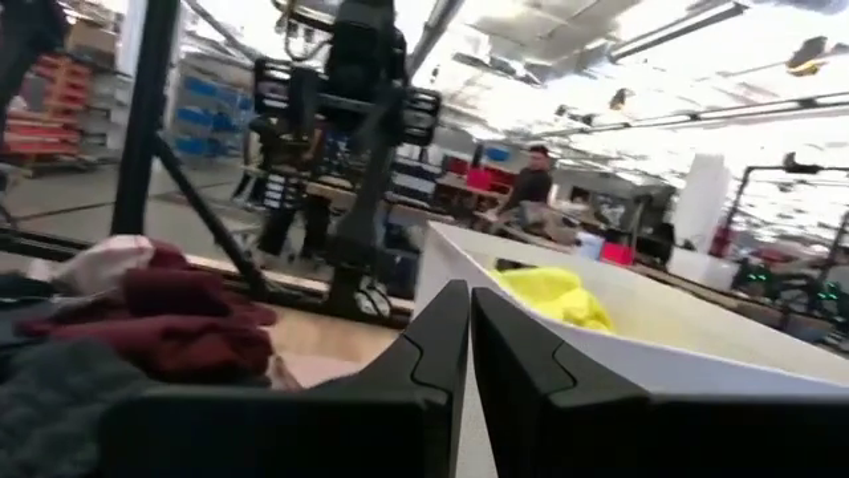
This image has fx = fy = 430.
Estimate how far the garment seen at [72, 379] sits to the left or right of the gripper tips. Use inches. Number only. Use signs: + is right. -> -6.3
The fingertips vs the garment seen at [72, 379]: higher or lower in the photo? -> higher
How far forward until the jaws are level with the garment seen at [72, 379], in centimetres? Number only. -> 5.3
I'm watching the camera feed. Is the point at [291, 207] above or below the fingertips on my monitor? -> above
